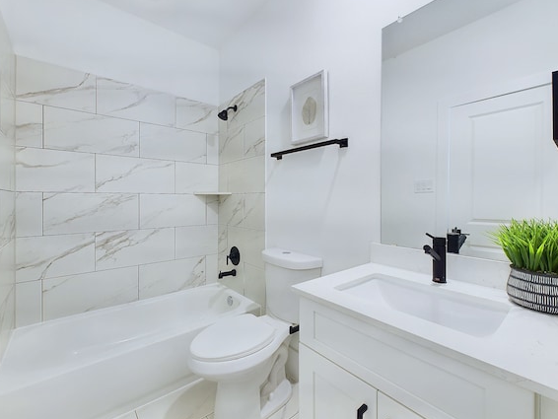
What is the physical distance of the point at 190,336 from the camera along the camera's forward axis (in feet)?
5.07

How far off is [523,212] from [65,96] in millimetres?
2480

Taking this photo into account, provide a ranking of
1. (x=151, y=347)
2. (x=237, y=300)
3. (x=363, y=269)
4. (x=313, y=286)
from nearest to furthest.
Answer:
(x=313, y=286)
(x=363, y=269)
(x=151, y=347)
(x=237, y=300)

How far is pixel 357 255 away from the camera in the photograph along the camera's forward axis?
4.39 feet

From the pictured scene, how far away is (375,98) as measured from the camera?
1.26 m

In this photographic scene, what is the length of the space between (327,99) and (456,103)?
62 cm

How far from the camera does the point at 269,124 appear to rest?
6.04ft

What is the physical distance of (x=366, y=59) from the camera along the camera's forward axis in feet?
4.25

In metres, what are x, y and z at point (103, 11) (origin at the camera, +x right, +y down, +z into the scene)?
(-1.25, -1.40, 1.86)

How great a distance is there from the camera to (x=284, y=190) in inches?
68.4

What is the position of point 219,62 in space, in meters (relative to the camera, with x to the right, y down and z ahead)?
(-0.55, -1.33, 2.41)

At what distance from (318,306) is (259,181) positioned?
3.95 feet

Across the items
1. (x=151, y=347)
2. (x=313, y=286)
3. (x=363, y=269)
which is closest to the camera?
(x=313, y=286)

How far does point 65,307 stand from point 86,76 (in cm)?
157

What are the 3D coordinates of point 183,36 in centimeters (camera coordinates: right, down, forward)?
(-80, -144, 222)

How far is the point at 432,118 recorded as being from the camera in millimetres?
1112

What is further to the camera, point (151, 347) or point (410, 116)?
point (151, 347)

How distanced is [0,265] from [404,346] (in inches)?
69.9

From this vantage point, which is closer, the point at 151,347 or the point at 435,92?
the point at 435,92

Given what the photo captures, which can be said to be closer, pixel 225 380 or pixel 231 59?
pixel 225 380

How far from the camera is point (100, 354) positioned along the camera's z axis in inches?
52.9

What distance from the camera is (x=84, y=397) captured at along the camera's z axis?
48.9 inches

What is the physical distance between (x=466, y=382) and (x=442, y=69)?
1097mm
